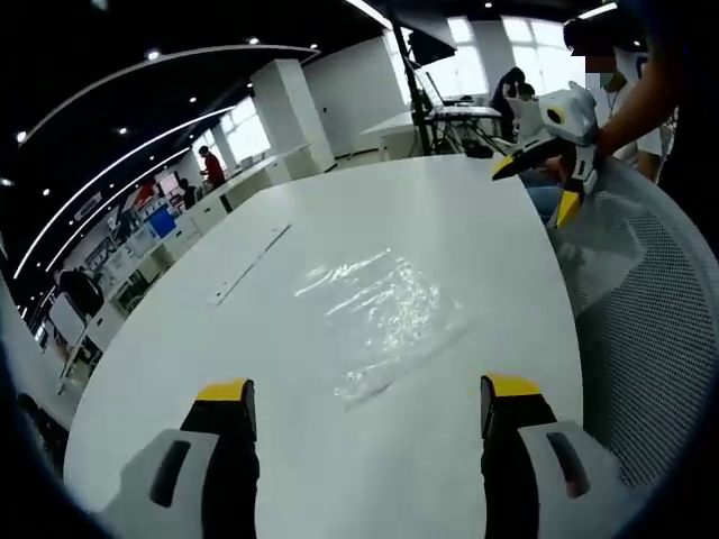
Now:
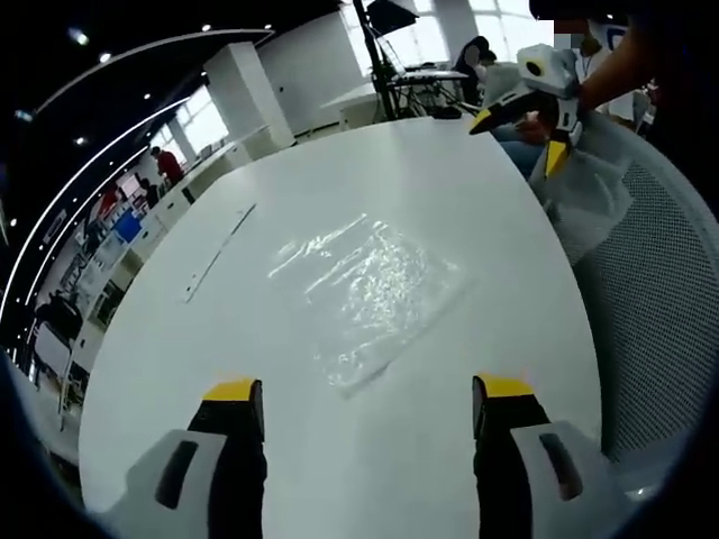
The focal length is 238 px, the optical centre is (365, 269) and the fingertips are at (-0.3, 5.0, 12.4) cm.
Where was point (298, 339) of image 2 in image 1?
[314, 354]
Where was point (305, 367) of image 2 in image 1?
[316, 379]
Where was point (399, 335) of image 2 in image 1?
[402, 361]
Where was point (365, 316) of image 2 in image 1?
[376, 341]
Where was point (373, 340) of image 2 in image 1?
[379, 364]
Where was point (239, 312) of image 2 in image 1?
[264, 324]
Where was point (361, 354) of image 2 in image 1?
[367, 374]
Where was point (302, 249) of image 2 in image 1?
[329, 275]
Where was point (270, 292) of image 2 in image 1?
[294, 310]
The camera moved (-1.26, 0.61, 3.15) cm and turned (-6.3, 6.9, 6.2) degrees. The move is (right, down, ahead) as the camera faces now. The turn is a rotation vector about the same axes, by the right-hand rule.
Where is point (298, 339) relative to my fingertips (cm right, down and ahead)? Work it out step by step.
Same point in image 1: (314, 354)
Lens distortion: small
Corrected for the turn = (314, 354) rotated by (6.3, -6.9, -6.2) degrees = (294, 334)
Parallax in y = 334 - 339 = -5 px, too small to triangulate
Depth by eye ≈ 24.1 cm
Right of the camera ≈ -7.2 cm
Down from the camera ≈ 7.5 cm
From the fingertips = (right, down, depth) - fingertips = (-7.2, 7.5, 24.1) - (-0.3, 5.0, 12.4) = (-6.9, 2.5, 11.7) cm
Would closing now pinch that exact spot? no
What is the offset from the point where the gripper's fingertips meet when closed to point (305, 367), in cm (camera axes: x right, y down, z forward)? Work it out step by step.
Same point in image 1: (316, 379)
Lens distortion: too large to triangulate
Depth by eye ≈ 21.7 cm
Right of the camera ≈ -6.0 cm
Down from the camera ≈ 9.7 cm
From the fingertips = (right, down, depth) - fingertips = (-6.0, 9.7, 21.7) - (-0.3, 5.0, 12.4) = (-5.7, 4.7, 9.3) cm
Would closing now pinch that exact spot? no
